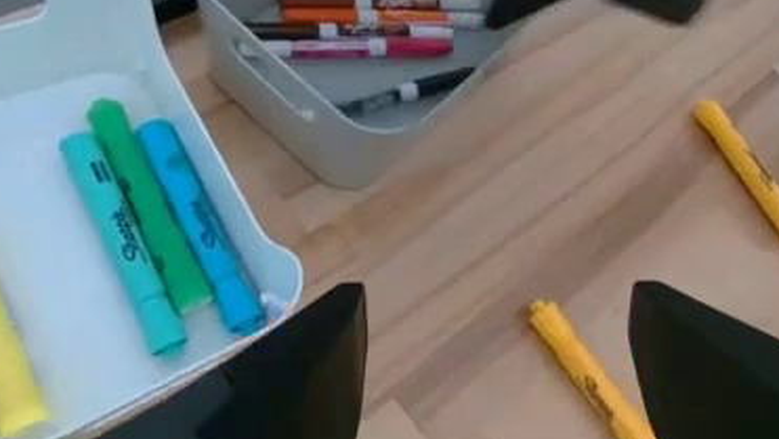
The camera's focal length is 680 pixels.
<question>Relative to my gripper, is the green marker at (154, 215) on the left or the right? Reply in plain English.</question>
<answer>Pretty sure it's left.</answer>
<question>how much to nudge the hand left or right for the teal marker at (118, 244)
(Unit: cm) Reply in plain English.</question>
<answer>Probably 16.2 centimeters left.</answer>
<question>Fingertips: closer than 38 centimeters to the blue marker at (202, 225)? Write 1 for yes and 0 for no.</question>
<answer>1</answer>
<question>Forward distance along the tool axis, fingertips to the green marker at (154, 215)? (Unit: cm) Reply in plain English.</question>
<answer>Approximately 20.9 centimeters.</answer>
<question>find the forward offset of the teal marker at (118, 244) from the fingertips along the gripper's pointing direction
(Unit: cm) Reply in plain English.</question>
<answer>19.3 centimeters along the approach axis.</answer>
